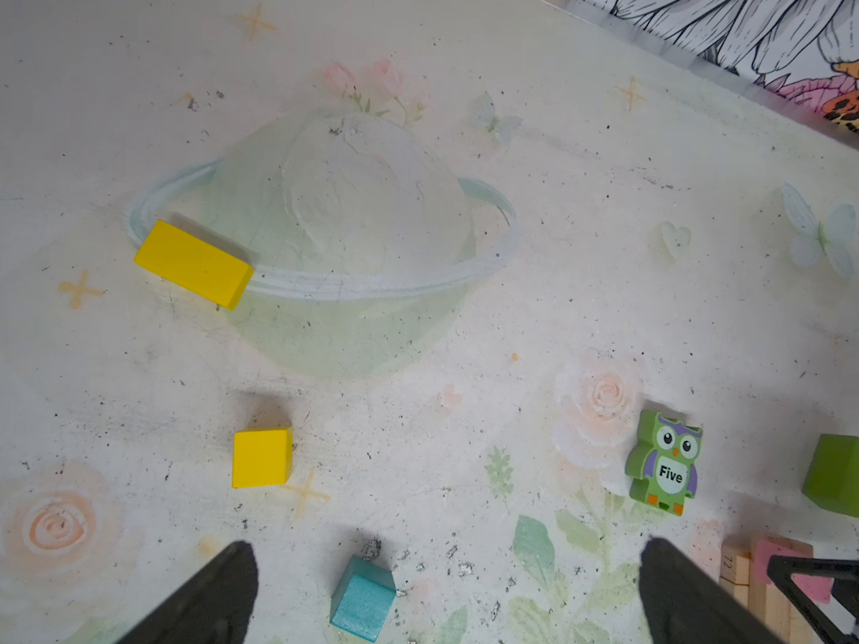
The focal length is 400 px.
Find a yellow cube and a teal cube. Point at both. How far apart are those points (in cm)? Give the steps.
Yellow cube: pixel (263, 449), depth ≈ 23.9 cm
Teal cube: pixel (361, 599), depth ≈ 24.2 cm
Offset across the image ≈ 10.4 cm
Depth offset = 24.2 - 23.9 = 0.3 cm
Total distance = √(offset across the image² + depth offset²) = √(10.4² + 0.3²) = 10.4 cm
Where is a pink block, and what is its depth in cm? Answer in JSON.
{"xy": [765, 550], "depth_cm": 32.1}
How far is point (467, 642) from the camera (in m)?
0.283
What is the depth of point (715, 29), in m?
0.401
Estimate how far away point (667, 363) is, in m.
0.353
